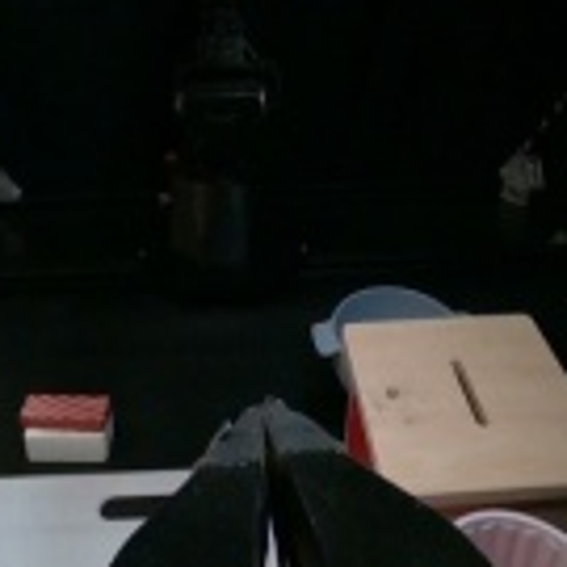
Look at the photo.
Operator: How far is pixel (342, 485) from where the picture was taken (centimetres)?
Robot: It's roughly 10.1 cm from the lens.
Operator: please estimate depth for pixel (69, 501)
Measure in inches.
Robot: Estimated at 20.5 in.
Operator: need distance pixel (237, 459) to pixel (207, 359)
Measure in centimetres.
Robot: Around 56.6 cm.
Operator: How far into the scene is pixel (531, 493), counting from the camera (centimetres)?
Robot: I'd estimate 39.8 cm.
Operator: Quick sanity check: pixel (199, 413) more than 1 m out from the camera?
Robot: No
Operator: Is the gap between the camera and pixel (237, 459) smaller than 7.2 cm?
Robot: No
